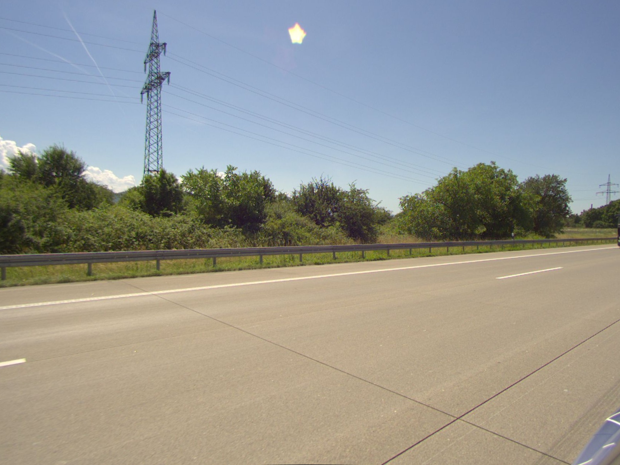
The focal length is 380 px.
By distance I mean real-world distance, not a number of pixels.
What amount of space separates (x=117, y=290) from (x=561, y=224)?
64596mm

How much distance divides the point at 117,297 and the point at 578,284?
11.5 metres

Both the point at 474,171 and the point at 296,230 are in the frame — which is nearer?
the point at 296,230

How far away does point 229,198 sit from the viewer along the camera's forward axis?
2618cm

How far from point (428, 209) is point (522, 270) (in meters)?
25.1

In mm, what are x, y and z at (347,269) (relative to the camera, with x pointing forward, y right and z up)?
(13679, 1312, -1281)

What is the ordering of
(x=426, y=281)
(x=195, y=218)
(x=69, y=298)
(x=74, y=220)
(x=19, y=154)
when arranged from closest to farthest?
(x=69, y=298), (x=426, y=281), (x=74, y=220), (x=195, y=218), (x=19, y=154)

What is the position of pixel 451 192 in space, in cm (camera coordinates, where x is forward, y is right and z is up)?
(4050, 1493, 402)

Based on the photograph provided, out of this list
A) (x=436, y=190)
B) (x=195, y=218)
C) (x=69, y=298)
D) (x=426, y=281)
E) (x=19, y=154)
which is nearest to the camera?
(x=69, y=298)

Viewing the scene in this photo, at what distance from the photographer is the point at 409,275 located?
12.1m

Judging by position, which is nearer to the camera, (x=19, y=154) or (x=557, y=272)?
(x=557, y=272)

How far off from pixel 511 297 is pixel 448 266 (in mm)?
6773

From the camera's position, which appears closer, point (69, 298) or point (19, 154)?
point (69, 298)

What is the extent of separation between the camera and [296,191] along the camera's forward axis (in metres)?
34.7

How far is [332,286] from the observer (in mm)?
9739

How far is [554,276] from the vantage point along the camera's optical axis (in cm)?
1206

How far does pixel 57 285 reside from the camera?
32.3ft

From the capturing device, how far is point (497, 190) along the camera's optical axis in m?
43.2

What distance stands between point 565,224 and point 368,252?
60.5 metres

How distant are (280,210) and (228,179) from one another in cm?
426

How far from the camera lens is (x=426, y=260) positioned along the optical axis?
1767 centimetres

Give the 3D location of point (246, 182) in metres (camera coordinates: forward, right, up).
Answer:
(25.40, -4.19, 3.17)

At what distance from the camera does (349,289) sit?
9293 mm
